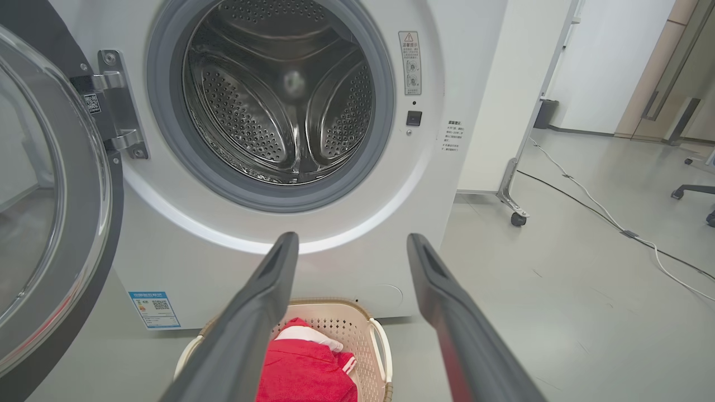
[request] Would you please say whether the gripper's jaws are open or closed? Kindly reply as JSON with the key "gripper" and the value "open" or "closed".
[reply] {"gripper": "open"}
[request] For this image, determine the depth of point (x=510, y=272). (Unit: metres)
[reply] 0.832 meters
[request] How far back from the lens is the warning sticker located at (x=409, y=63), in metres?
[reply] 0.359 meters
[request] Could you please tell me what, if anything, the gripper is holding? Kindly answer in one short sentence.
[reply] The gripper is not holding anything.
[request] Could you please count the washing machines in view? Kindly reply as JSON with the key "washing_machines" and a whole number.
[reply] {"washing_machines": 1}
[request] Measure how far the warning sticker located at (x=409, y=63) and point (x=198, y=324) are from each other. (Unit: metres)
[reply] 0.593 meters
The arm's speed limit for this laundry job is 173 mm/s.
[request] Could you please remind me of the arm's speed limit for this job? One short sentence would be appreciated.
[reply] The arm's speed limit is 173 mm/s.
